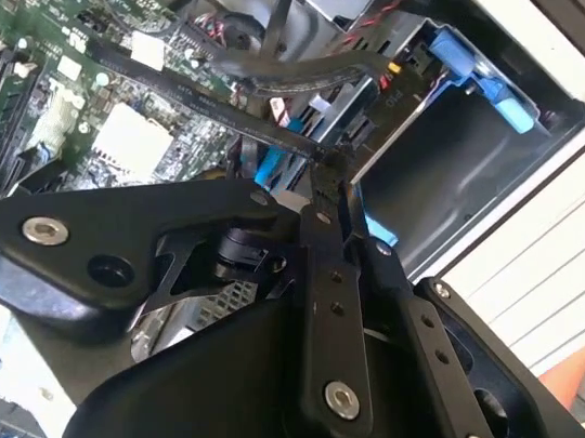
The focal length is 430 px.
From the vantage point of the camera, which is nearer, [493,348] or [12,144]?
[493,348]

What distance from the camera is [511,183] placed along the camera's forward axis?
166mm

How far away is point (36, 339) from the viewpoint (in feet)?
0.22

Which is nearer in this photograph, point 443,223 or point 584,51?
point 584,51

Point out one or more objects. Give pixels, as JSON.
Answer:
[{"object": "black disk wire", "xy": [217, 106]}]

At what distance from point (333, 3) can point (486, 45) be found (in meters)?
0.08

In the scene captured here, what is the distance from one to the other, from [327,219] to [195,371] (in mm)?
62

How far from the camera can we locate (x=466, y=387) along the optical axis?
0.251ft

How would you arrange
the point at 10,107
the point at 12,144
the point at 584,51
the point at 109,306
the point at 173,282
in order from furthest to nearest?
the point at 12,144 > the point at 10,107 > the point at 584,51 > the point at 173,282 > the point at 109,306

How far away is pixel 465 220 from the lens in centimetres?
17.9

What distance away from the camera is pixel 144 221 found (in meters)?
0.08

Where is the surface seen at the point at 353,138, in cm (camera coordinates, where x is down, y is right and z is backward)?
(-3.2, 2.5, -17.1)

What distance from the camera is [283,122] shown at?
0.24m

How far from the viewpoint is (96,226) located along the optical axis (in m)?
0.08

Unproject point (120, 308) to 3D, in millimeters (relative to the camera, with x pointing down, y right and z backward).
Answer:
(14, -27, -68)

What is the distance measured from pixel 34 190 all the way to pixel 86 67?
3.54 inches

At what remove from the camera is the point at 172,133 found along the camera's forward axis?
1.026ft

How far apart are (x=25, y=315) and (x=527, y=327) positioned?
0.43 metres
